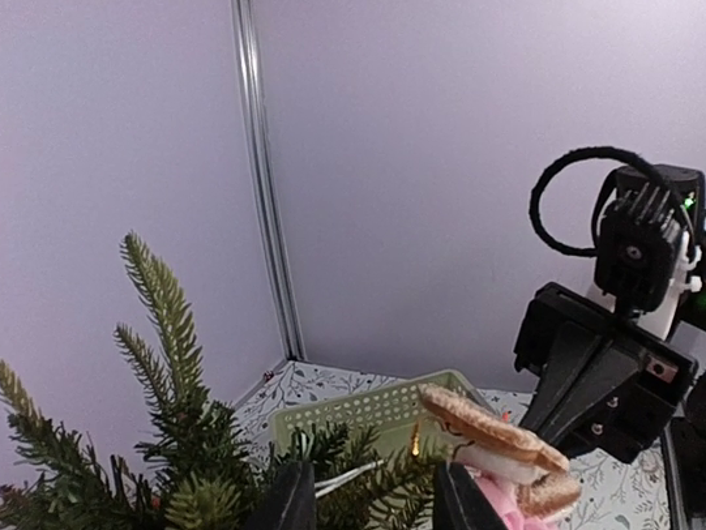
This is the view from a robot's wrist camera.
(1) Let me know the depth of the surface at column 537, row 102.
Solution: 604 mm
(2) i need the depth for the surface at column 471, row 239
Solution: 725 mm
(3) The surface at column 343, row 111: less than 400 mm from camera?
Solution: no
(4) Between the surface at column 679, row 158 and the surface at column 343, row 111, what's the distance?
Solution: 561 mm
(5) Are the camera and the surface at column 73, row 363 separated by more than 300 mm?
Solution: yes
